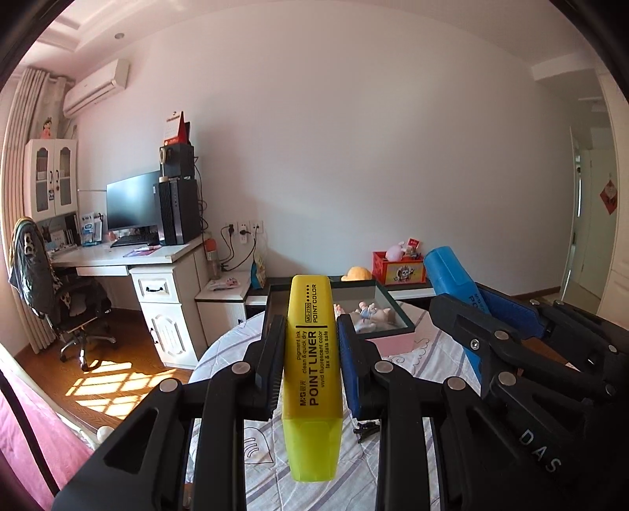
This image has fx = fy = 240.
camera to point (170, 298) distance pls
Round it.
Answer:
4 feet
Need depth of point (396, 163) from the camera. Round it.
Answer:
5 feet
what is distance between point (286, 302) and point (260, 80)
Round it.
Answer:
5 feet
the depth at point (260, 80)? Round it.
Answer:
4 feet
Nearer to camera: point (424, 291), or point (286, 302)?
Answer:
point (286, 302)
What is the distance between the camera and point (328, 57)? Round it.
Answer:
4 feet
In this image, is point (411, 394) over 0.3 feet away from the camera?
Answer:
no
